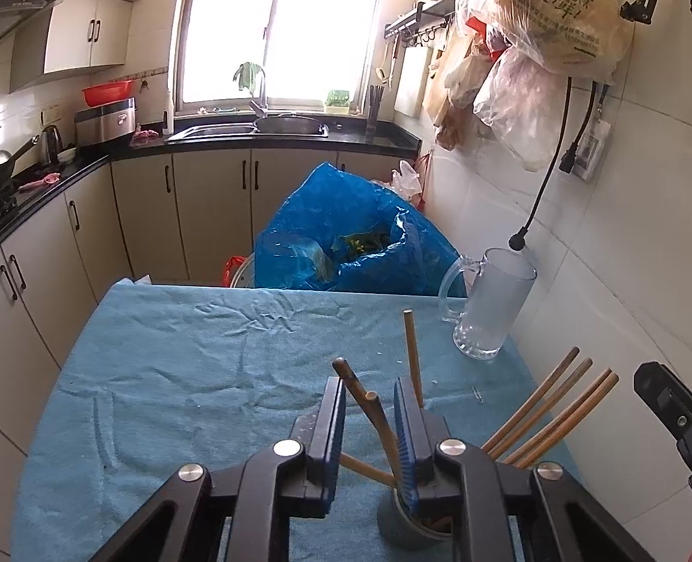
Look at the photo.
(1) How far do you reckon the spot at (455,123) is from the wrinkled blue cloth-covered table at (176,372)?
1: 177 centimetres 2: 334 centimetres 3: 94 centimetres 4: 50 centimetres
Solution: 3: 94 centimetres
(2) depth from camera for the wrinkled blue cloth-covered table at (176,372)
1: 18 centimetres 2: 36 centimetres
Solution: 2: 36 centimetres
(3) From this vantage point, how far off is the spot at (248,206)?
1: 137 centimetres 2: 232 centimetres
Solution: 1: 137 centimetres
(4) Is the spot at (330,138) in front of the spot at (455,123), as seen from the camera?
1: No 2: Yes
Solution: 1: No
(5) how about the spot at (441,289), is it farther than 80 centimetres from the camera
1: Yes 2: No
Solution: 2: No
